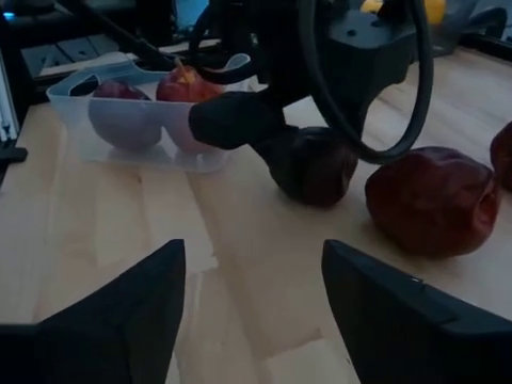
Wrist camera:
Does the red fruit at (x=126, y=126) measure wider than 3.8 centimeters across?
[A] No
[B] Yes
B
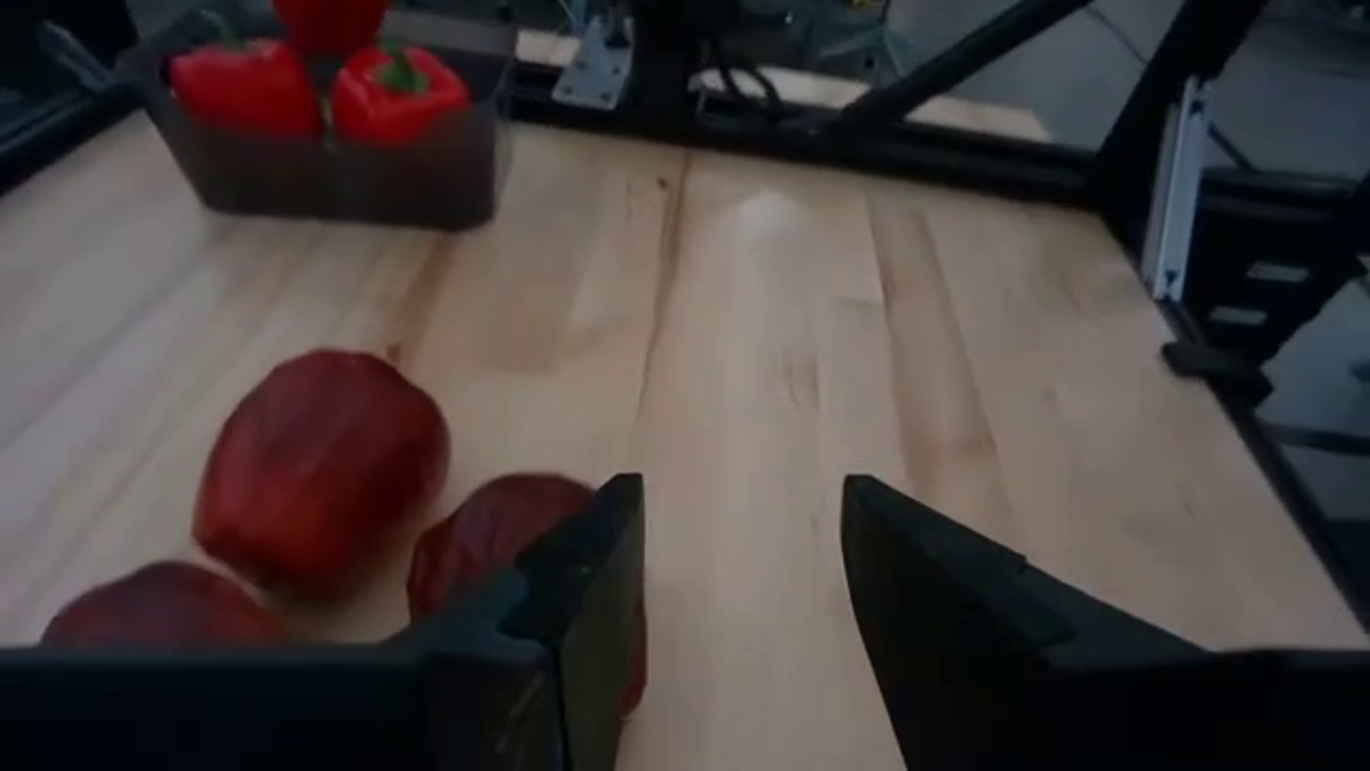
Does the pepper at (x=397, y=88) measure wider than 5.4 centimeters across?
[A] Yes
[B] No
A
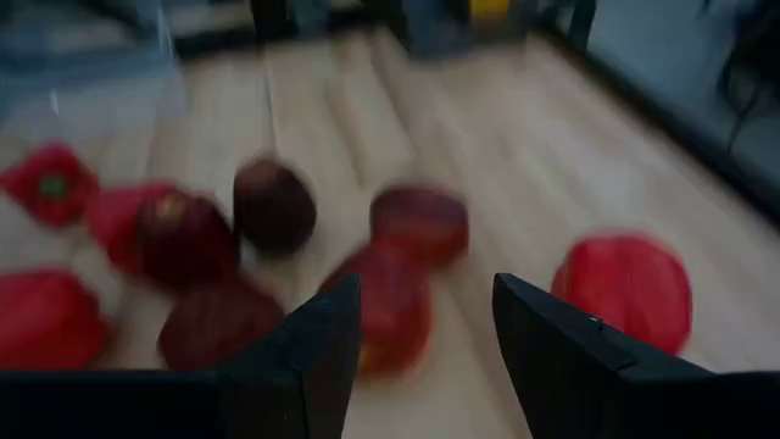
Does the maroon fruit at (x=274, y=211) measure wider than 3 centimeters across?
[A] Yes
[B] No
A
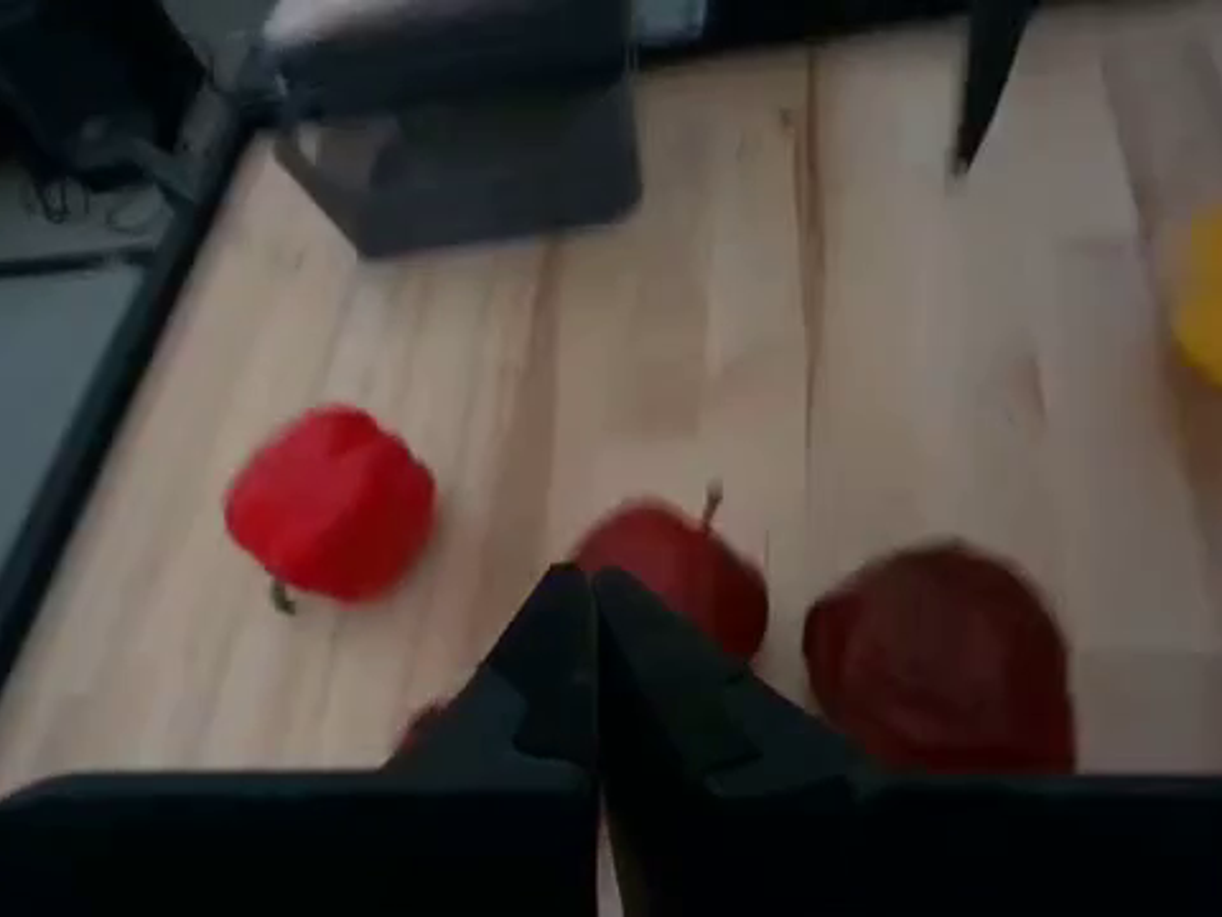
Does the red pepper at (x=329, y=500) measure wider than 4 centimeters across?
[A] Yes
[B] No
A
